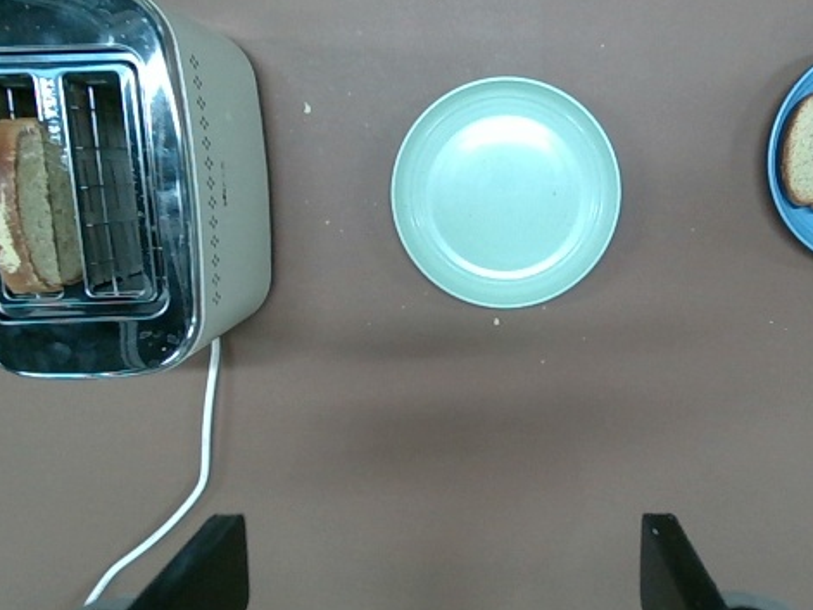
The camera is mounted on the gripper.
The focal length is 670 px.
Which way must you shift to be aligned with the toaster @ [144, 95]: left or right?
left
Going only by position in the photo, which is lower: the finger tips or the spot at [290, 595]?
the spot at [290, 595]
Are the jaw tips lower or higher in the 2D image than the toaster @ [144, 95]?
lower
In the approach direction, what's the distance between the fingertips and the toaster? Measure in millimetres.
253 mm
